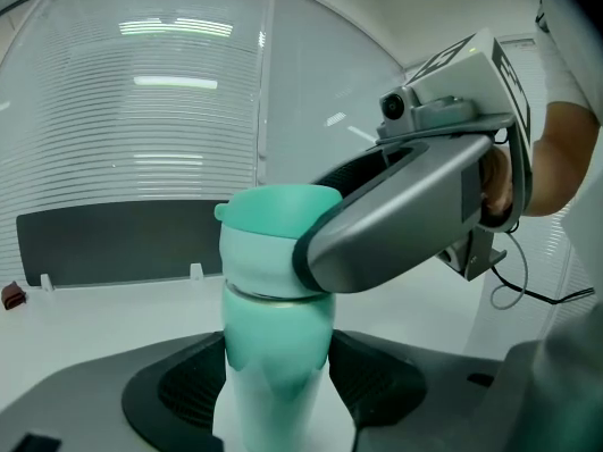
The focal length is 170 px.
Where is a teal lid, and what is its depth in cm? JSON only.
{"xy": [273, 209], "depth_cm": 6.0}
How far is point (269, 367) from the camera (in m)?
0.071
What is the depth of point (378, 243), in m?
0.043
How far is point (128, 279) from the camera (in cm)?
43.1
